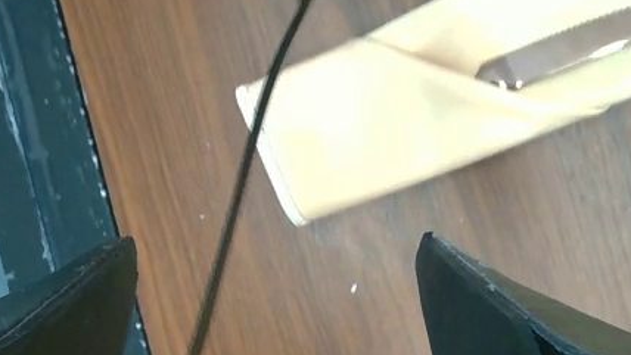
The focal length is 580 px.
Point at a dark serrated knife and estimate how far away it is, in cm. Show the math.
Position in the image: (616, 30)
Endpoints: (602, 17), (615, 51)
Apparent span = √((615 - 602)² + (51 - 17)²) = 36 px
True span ≈ 1.9 cm
Depth = focal length · true span / apparent span = 580 · 1.9 / 36 = 30.6 cm
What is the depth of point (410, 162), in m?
0.319
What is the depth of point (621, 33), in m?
0.282
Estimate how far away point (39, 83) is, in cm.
42.7
